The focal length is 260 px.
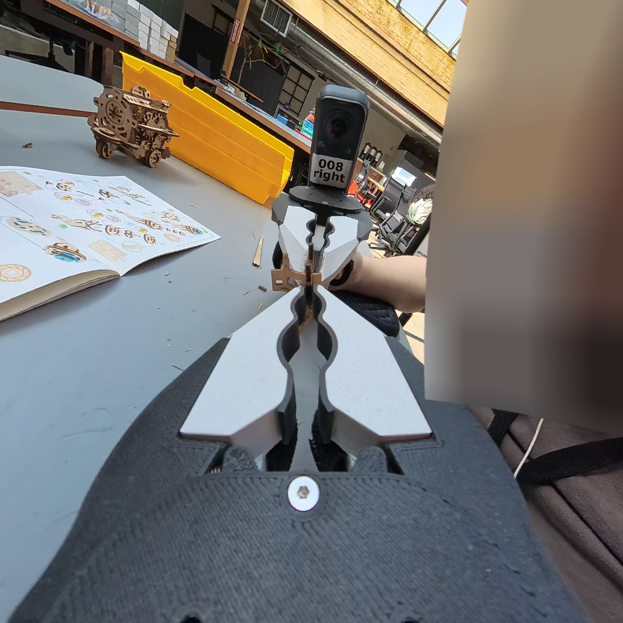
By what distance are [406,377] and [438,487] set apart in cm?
3.0

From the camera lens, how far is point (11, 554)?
0.090 meters

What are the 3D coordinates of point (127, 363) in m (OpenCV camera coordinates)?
(-0.112, 0.032, 0.158)

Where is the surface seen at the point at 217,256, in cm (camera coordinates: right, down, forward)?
(-10.8, -6.4, 30.1)

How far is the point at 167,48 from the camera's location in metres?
2.547

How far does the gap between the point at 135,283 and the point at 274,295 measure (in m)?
0.135

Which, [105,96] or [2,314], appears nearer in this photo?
[2,314]

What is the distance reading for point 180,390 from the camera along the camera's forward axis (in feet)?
0.249

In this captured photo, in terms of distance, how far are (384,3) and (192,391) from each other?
772.2 cm

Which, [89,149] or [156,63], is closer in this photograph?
[89,149]

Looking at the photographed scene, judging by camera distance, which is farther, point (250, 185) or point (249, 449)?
point (250, 185)

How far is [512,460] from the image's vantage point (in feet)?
0.718

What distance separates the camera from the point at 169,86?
1.359 ft

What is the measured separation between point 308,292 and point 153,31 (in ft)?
11.778

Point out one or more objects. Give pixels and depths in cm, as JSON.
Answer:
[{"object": "open instruction booklet", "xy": [84, 229], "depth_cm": 21.5}, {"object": "built wooden model", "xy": [131, 124], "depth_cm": 32.8}, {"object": "yellow bin", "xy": [215, 131], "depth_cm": 44.9}, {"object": "grey table", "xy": [101, 371], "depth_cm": 14.8}]

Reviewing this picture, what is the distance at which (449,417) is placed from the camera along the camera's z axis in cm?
6.8

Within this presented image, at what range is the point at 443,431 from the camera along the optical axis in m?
0.065

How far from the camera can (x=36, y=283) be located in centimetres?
15.1
